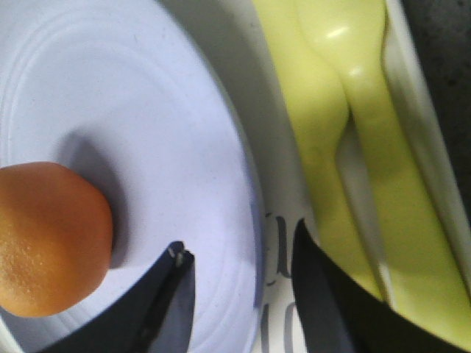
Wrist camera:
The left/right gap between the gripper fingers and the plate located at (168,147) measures 3.4 centimeters left.
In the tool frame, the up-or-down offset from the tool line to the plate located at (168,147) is 2.0 centimeters up.
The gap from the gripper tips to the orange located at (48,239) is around 9.0 centimeters.
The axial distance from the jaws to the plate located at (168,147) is 6.6 centimeters.
